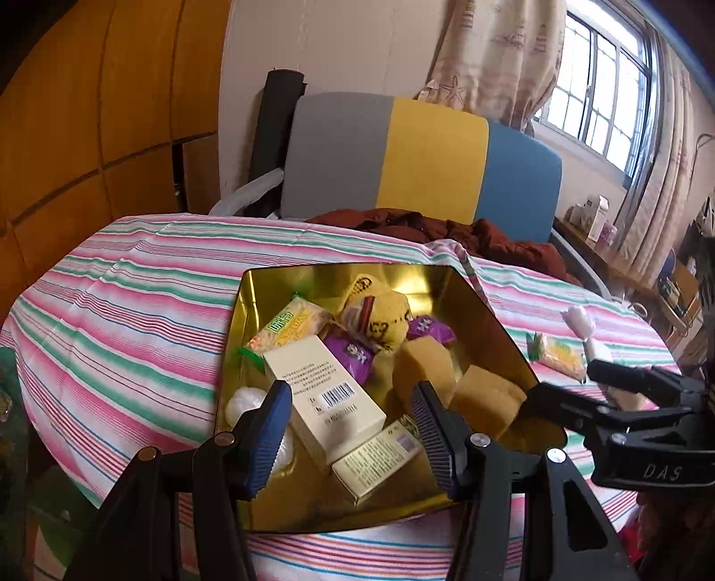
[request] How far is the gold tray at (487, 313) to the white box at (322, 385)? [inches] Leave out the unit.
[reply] 8.0
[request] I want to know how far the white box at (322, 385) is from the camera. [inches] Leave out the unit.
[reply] 7.5
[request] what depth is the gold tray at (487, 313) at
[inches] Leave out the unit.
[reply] 11.2
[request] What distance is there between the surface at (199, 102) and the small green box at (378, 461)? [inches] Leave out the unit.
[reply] 56.6
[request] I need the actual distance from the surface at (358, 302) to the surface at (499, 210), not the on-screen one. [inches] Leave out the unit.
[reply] 36.7
